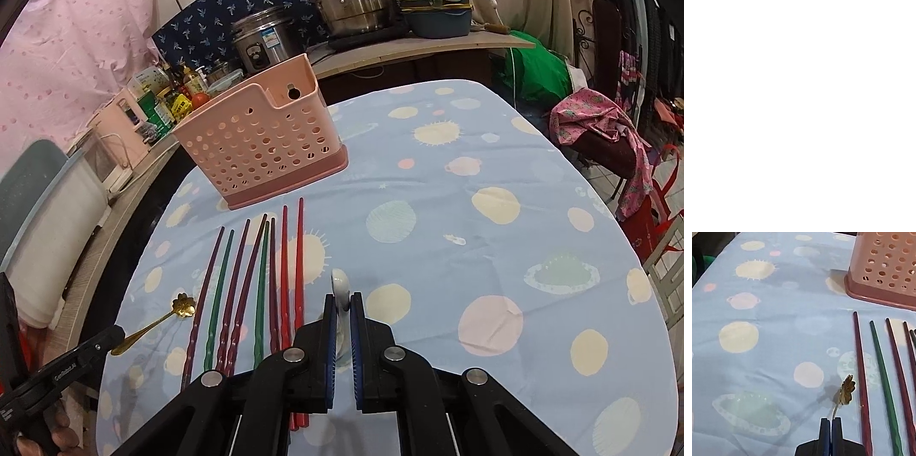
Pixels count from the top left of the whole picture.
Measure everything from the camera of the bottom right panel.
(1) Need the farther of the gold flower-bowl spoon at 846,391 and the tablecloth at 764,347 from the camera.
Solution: the tablecloth
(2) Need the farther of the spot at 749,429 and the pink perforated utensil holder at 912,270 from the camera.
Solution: the pink perforated utensil holder at 912,270
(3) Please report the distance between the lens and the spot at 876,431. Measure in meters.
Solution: approx. 0.187 m
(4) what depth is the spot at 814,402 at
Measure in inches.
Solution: approx. 8.0 in
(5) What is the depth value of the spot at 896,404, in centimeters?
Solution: approx. 20.7 cm
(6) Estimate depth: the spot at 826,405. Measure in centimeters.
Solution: approx. 20.1 cm
